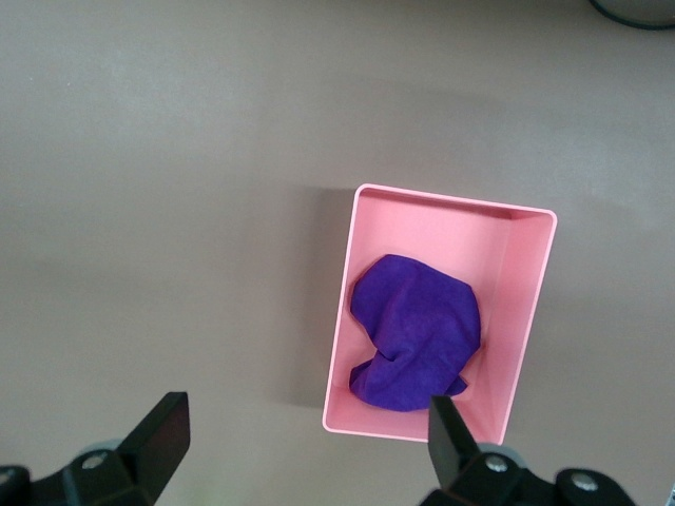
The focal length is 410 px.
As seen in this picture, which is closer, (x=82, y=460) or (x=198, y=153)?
(x=82, y=460)

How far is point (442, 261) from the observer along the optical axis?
58.7 centimetres

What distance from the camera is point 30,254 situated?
57.7cm

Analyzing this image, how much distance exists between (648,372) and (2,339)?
983 mm

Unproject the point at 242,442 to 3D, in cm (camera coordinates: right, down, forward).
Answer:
(-15.6, 29.8, 64.4)

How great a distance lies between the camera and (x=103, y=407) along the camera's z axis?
0.628 meters

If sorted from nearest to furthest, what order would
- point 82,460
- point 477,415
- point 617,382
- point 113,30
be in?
point 82,460, point 113,30, point 477,415, point 617,382

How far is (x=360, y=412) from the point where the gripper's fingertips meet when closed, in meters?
0.442

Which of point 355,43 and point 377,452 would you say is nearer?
point 355,43

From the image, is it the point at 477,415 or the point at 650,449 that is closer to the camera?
the point at 477,415

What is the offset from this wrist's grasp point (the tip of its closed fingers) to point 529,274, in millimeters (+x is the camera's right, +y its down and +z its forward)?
(251, -34, 350)

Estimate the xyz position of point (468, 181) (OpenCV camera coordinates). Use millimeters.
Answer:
(179, -101, 567)

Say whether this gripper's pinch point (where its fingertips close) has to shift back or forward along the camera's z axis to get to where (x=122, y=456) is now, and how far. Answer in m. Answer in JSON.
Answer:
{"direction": "back", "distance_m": 0.051}

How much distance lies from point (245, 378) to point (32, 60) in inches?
20.48

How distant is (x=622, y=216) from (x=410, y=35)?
15.44 inches

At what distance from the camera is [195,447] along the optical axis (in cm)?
64.5

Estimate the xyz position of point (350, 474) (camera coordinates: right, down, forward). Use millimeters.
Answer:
(17, 358, 659)

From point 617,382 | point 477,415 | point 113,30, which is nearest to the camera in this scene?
point 113,30

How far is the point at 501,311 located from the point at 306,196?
317 mm

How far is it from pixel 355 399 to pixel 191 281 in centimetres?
29.5

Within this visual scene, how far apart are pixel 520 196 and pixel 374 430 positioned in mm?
379

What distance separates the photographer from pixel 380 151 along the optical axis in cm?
55.7

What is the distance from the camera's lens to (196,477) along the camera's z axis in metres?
0.656

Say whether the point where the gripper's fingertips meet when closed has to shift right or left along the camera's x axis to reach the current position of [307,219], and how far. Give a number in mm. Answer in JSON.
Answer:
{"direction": "left", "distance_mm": 35}

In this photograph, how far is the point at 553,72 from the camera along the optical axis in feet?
1.766

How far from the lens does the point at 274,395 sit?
628 millimetres

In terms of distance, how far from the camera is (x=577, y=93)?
21.42 inches
